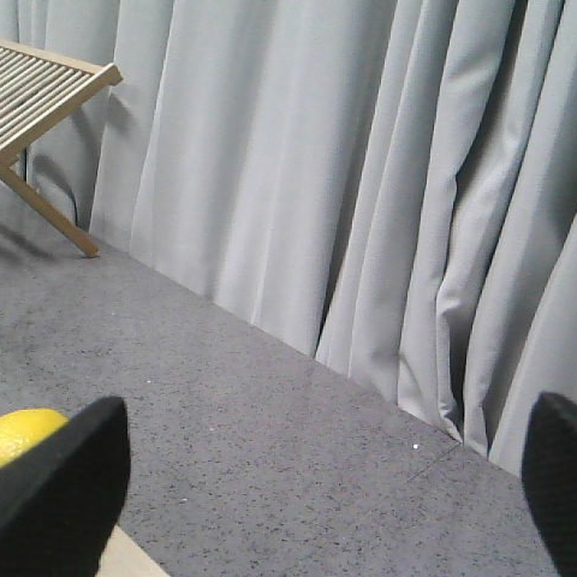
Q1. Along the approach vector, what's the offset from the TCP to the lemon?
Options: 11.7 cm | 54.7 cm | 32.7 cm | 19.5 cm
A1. 19.5 cm

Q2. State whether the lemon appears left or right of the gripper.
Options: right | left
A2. left

